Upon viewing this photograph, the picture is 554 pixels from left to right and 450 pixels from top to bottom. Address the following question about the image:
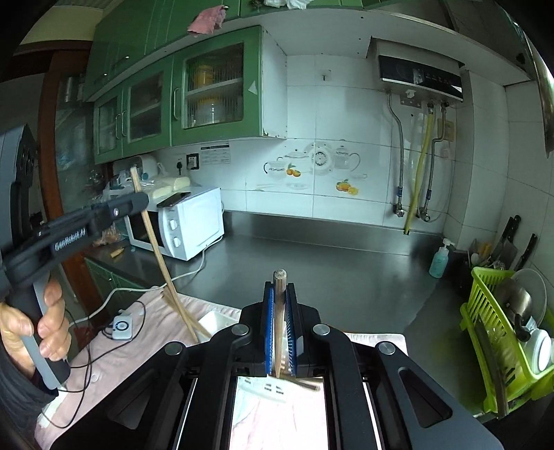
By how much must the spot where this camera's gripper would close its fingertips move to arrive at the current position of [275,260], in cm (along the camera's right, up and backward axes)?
(-0.7, -6.3, -73.7)

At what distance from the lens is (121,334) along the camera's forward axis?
411mm

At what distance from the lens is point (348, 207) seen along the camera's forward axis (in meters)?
0.915

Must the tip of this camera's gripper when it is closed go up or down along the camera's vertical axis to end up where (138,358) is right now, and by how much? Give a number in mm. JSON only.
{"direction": "down", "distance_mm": 263}

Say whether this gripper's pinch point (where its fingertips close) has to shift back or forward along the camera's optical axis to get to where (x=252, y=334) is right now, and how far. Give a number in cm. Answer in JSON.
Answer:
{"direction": "back", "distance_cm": 5.1}

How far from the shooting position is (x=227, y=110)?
2.381ft

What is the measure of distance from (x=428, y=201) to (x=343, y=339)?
94.0 centimetres

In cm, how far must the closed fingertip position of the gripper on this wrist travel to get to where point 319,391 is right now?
35.8

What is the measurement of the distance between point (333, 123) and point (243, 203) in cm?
58.0

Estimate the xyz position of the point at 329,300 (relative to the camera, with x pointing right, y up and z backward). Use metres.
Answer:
(0.165, -0.204, -0.633)

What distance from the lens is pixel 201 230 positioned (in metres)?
0.883

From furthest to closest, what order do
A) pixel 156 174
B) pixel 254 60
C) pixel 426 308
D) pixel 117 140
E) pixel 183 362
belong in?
pixel 156 174
pixel 117 140
pixel 426 308
pixel 254 60
pixel 183 362

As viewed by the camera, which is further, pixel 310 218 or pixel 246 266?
pixel 310 218

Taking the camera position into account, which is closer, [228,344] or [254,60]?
[228,344]

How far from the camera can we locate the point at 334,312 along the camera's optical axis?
0.581 m

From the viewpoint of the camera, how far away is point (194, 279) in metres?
0.723

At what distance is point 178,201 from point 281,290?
0.749 meters

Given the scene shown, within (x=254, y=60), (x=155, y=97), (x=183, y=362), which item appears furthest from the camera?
(x=155, y=97)

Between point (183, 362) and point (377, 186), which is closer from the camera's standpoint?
point (183, 362)

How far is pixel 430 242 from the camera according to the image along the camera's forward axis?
81.9 centimetres

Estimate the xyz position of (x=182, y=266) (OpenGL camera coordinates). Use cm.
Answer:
(-38.3, -12.5, -80.3)

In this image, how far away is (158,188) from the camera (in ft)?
2.755

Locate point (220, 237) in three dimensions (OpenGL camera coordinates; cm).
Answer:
(-28.1, -1.2, -104.4)

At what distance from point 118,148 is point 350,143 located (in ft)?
3.615

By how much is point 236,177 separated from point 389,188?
722 mm

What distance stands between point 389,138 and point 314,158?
34.5cm

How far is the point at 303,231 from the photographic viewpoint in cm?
100.2
